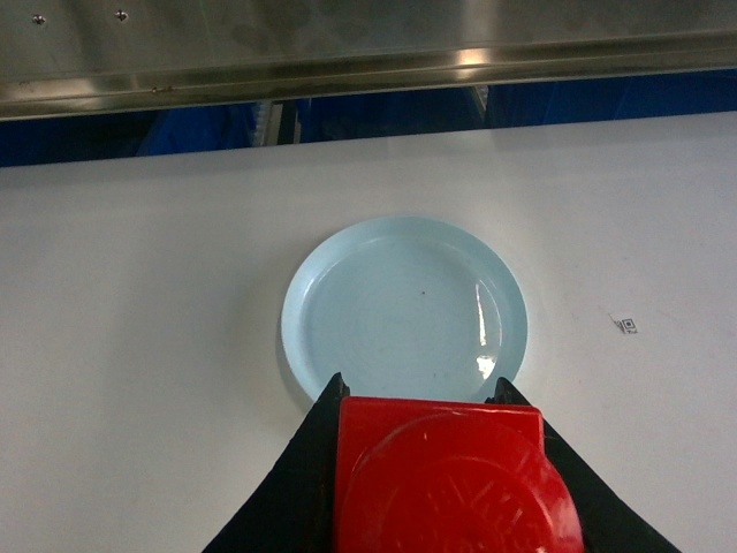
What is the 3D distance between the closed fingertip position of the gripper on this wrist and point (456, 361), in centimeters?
24.7

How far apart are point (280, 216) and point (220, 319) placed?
0.11m

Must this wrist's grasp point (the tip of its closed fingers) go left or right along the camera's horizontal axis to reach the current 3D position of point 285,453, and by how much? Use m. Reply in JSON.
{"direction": "left", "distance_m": 0.023}

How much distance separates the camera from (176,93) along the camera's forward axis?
1.234ft

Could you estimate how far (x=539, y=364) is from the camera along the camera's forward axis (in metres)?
0.34

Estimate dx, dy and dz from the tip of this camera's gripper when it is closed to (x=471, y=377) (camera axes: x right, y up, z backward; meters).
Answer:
(0.059, -0.044, -0.233)

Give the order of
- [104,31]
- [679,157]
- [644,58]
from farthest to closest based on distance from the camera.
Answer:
[679,157] > [644,58] > [104,31]

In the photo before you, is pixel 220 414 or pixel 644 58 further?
pixel 644 58

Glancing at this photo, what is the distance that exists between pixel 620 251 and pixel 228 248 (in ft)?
1.11

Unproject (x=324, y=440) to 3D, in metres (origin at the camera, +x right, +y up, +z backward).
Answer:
(-0.008, -0.023, -0.069)

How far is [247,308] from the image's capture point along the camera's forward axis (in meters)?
0.37

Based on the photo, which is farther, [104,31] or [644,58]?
[644,58]

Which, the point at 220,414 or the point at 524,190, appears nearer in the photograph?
the point at 220,414

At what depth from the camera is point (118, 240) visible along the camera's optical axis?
1.348ft

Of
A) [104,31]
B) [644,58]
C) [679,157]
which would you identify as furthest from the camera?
[679,157]

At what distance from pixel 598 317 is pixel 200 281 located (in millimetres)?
323

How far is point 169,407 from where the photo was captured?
0.33 m

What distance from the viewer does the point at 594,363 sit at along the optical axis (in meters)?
0.34

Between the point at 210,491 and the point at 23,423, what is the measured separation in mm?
151

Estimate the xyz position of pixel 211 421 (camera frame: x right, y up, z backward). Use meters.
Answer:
(-0.118, -0.096, -0.325)

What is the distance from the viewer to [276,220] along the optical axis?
0.42 m

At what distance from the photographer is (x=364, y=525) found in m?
0.06

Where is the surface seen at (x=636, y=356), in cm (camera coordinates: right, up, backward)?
(19.4, -5.3, -34.5)

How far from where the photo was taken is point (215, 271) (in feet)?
1.28

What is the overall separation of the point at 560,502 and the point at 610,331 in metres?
0.34

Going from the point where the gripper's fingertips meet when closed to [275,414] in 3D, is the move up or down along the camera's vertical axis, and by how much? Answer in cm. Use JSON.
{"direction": "down", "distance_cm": 6.8}

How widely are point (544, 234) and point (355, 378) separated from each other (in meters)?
0.21
